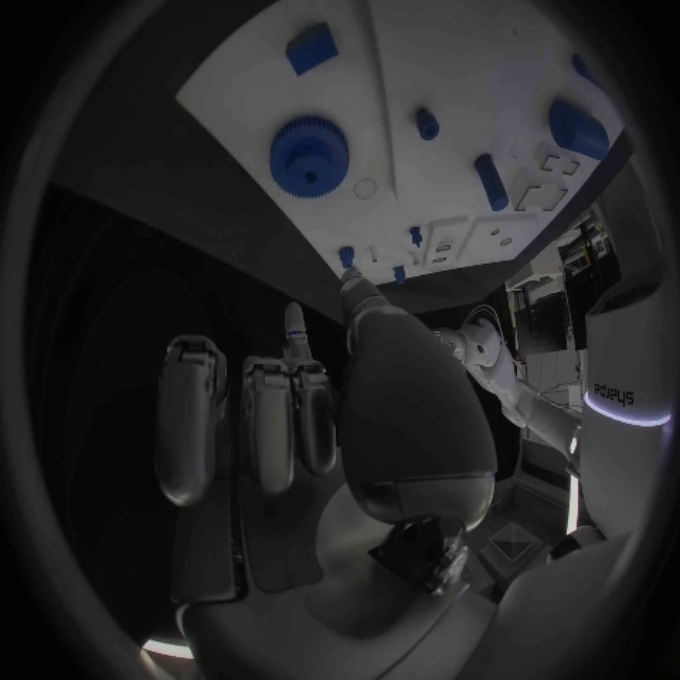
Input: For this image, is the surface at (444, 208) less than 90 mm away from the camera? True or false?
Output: false
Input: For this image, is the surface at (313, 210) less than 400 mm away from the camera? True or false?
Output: true
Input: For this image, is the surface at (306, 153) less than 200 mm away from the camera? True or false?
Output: true
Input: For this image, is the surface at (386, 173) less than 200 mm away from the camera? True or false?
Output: true
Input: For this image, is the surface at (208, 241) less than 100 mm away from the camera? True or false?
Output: false
